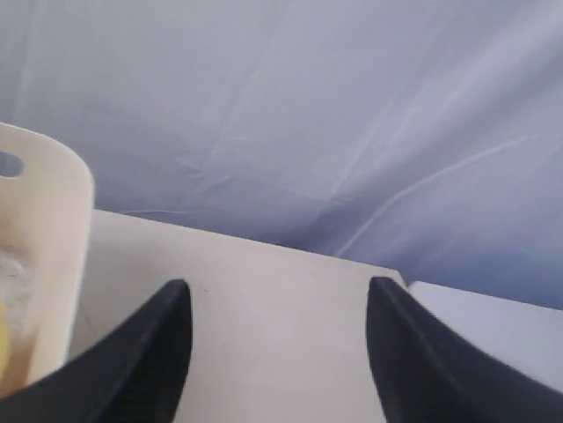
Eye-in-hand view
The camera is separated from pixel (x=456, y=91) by 588 mm.
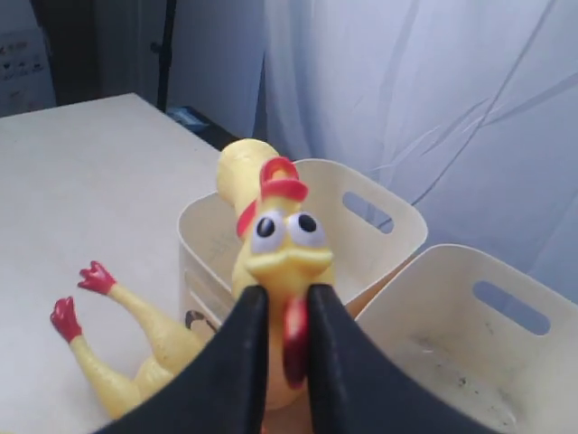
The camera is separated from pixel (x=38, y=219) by 596 mm.
